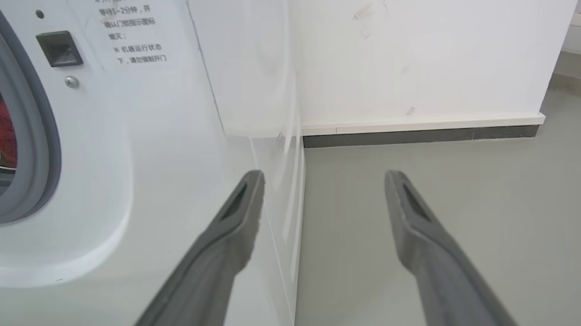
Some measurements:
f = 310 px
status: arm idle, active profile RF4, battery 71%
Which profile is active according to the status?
Profile RF4

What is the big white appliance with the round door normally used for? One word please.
Laundry

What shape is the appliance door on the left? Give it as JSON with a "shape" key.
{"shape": "round"}

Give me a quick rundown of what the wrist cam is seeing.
A white front-loading machine with a round grey-rimmed door is on the left, with some Chinese text printed on its front and something red visible inside. To the right there's a plain grey floor and a white wall with a few scuff marks and a dark strip along the bottom. Two dark gripper fingers reach in from the bottom edge, with nothing held between them.

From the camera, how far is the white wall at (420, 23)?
70.5 cm

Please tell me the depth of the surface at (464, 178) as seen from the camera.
74.4 cm

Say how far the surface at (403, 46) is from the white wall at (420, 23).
6.3 cm

